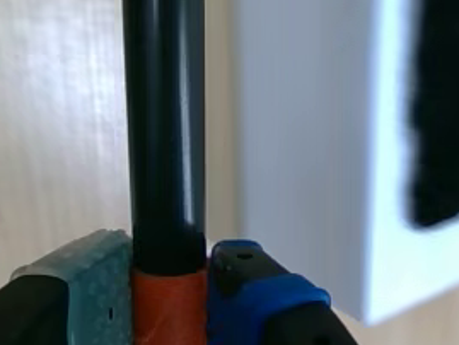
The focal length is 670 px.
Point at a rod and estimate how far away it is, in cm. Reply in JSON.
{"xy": [159, 93], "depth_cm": 10.8}
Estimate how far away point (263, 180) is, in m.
0.27
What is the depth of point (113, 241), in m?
0.12
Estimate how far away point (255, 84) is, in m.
0.26
